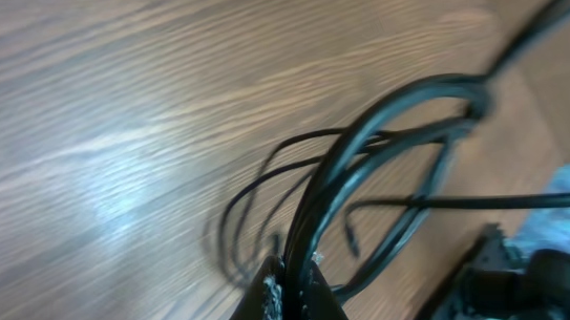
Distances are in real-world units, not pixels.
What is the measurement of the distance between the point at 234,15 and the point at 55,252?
311 mm

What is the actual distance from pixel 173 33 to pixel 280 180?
0.201 meters

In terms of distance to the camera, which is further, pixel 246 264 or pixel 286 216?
pixel 286 216

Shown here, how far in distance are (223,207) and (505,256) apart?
0.472 metres

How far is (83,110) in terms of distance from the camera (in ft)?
1.020

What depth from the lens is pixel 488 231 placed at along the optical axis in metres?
0.557

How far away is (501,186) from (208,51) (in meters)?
0.578

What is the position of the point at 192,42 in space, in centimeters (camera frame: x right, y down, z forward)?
(-10.2, -13.1, 37.9)

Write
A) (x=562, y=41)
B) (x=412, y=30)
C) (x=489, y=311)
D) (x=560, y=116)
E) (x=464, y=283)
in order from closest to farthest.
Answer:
(x=489, y=311) → (x=464, y=283) → (x=412, y=30) → (x=562, y=41) → (x=560, y=116)

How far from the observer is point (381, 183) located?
0.475 metres

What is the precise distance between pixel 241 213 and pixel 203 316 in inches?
4.07

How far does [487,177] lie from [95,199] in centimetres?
62.2

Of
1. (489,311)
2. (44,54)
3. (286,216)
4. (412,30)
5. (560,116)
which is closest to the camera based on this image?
(44,54)

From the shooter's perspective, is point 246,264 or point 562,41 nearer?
point 246,264

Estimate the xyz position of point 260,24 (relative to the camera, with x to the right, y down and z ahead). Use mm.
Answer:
(-31, -173, 433)

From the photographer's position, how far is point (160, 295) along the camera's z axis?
308 millimetres

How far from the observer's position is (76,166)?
0.299 meters

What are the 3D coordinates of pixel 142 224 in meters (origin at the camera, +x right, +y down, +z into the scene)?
(-0.129, 0.058, 0.314)

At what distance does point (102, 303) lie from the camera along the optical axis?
0.286 metres

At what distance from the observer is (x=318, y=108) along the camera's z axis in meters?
0.449

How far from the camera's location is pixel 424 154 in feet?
1.758

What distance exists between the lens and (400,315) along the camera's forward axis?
1.440ft

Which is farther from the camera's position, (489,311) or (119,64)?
(489,311)
